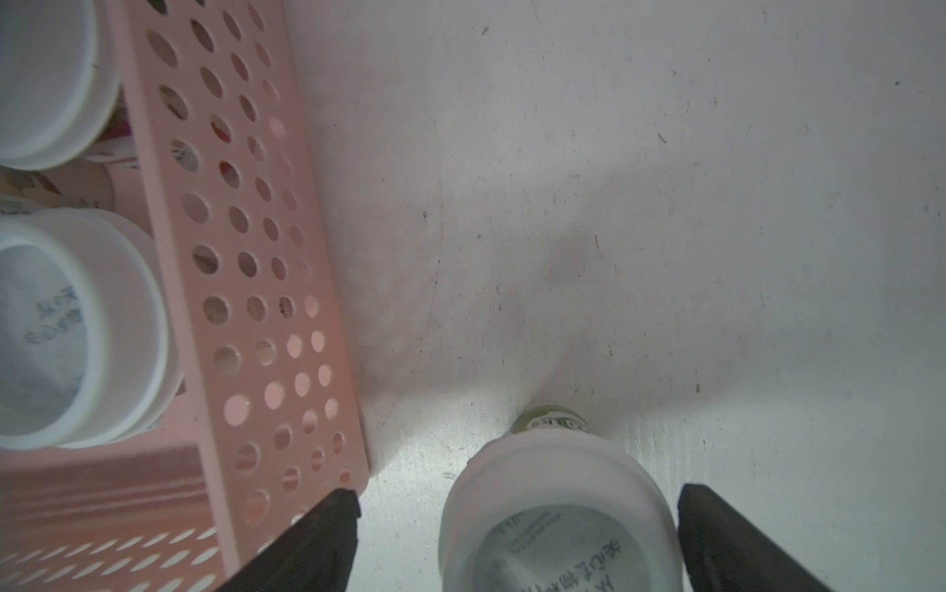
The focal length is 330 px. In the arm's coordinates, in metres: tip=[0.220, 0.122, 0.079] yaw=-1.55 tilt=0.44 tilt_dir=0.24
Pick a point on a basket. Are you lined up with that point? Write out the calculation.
Basket: pixel (246, 308)
Where the gripper would land: (518, 420)
Gap right in the image ≈ -0.084 m
Gap up in the image ≈ 0.050 m
Image right, in the arm's axes = (cos(yaw), sin(yaw)) = (cos(-1.55), sin(-1.55)) = (0.021, -1.000)
Image up, in the arm's axes = (-sin(yaw), cos(yaw)) = (1.000, 0.021)
Move = gap right × image right + gap up × image up = -0.084 × (0.021, -1.000) + 0.050 × (1.000, 0.021) = (0.048, 0.085) m
Goal = tip + move = (0.220, 0.122) + (0.048, 0.085) = (0.268, 0.207) m
Length of the move = √(0.048² + 0.085²) = 0.098 m
Lined up (within 0.02 m)? 0.098 ≥ 0.02, so no
